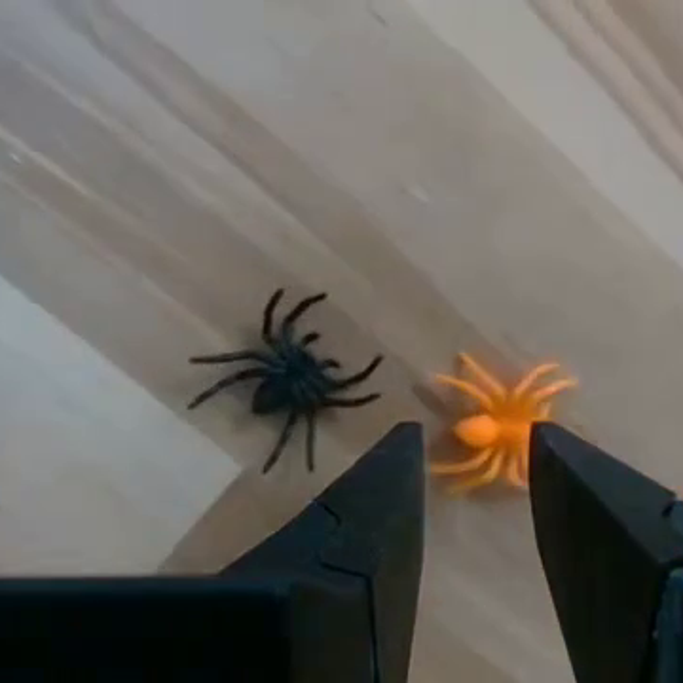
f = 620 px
Query: Measuring horizontal pixel position from the image's left edge, is the orange spider @ (x=496, y=422) nearer to that edge than the black spider @ (x=285, y=376)?
Result: no
Query: When swapping the black spider @ (x=285, y=376) and the orange spider @ (x=496, y=422), which object travels toward the right of the frame: the orange spider @ (x=496, y=422) or the black spider @ (x=285, y=376)?
Result: the black spider
